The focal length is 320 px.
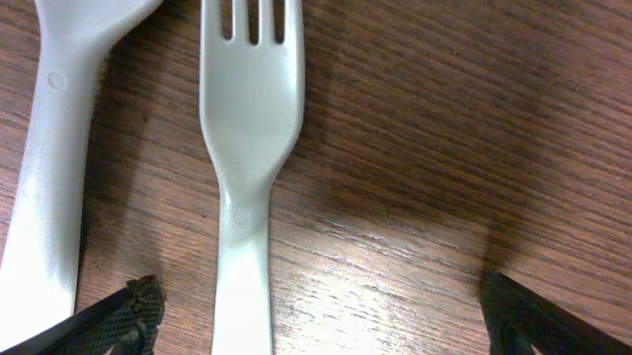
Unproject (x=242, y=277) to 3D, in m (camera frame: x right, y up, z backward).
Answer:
(-0.019, -0.027, -0.086)

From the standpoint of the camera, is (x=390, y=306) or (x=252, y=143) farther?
(x=390, y=306)

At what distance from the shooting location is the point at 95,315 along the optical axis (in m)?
0.069

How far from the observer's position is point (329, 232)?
9.4 centimetres

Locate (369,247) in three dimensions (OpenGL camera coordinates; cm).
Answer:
(1.7, -2.1, -9.5)

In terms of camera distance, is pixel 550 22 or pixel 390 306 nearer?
pixel 550 22

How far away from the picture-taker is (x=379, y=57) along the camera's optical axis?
0.081 m

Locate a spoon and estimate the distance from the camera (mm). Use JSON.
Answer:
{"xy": [49, 148], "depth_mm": 79}

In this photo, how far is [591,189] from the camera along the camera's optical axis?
0.089 meters

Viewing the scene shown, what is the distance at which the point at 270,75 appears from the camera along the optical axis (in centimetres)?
7.7

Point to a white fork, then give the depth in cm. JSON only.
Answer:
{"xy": [250, 99], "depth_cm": 7.8}

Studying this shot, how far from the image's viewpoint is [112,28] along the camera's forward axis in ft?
0.234

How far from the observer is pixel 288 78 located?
7.7 centimetres

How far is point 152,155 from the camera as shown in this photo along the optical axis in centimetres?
8.9

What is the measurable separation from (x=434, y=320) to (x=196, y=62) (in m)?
0.104

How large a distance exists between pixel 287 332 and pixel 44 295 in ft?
0.237

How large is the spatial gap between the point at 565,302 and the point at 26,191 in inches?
6.20

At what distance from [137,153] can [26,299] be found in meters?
0.055
